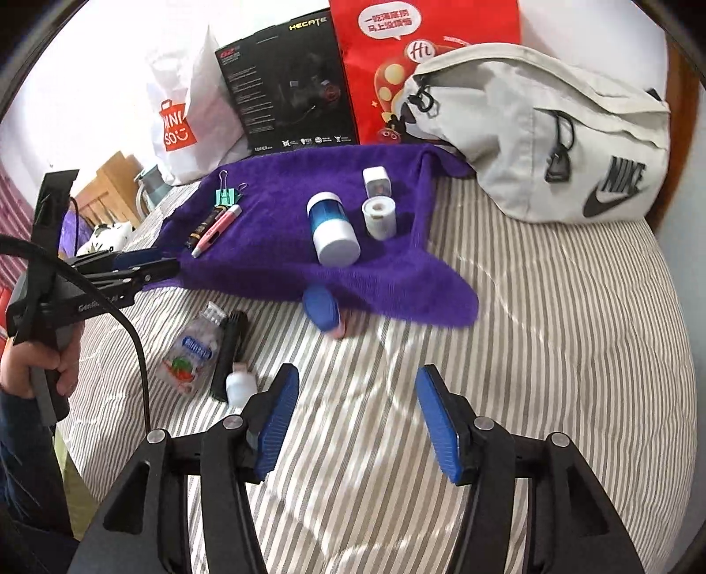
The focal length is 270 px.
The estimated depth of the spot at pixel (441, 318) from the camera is eight inches.
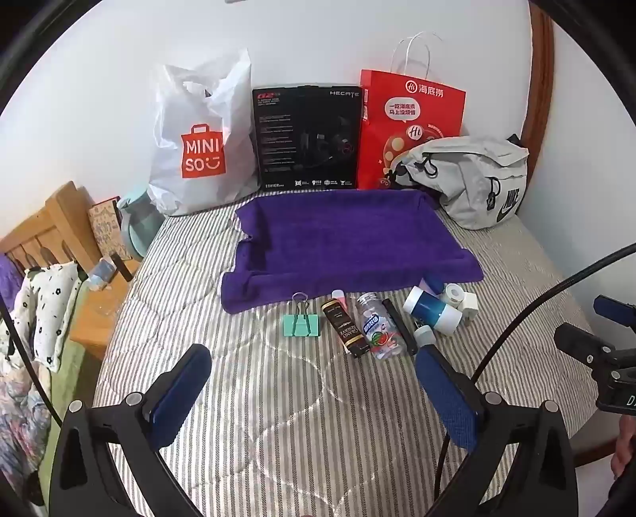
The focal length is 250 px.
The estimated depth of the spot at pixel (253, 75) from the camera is fifteen inches.
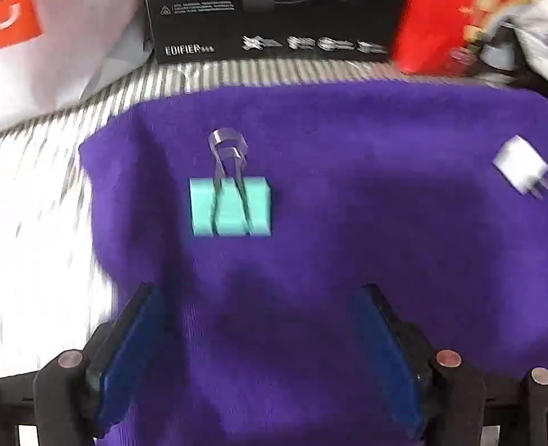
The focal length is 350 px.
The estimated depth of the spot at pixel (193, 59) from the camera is ten inches.
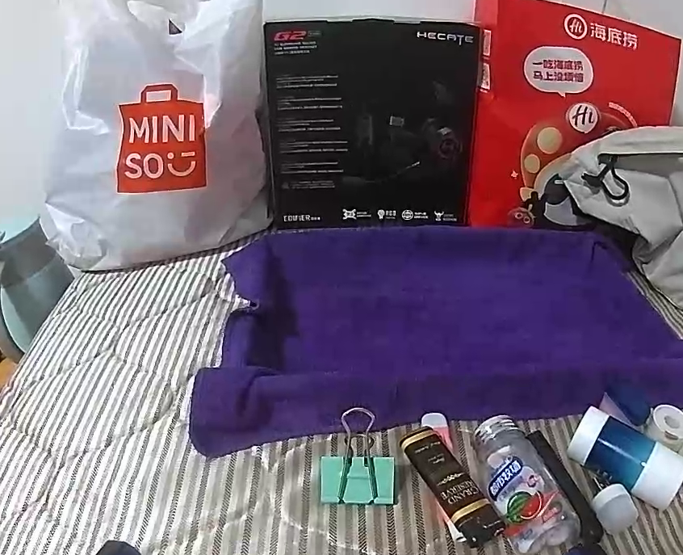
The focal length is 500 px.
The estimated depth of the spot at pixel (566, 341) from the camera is fifteen inches.
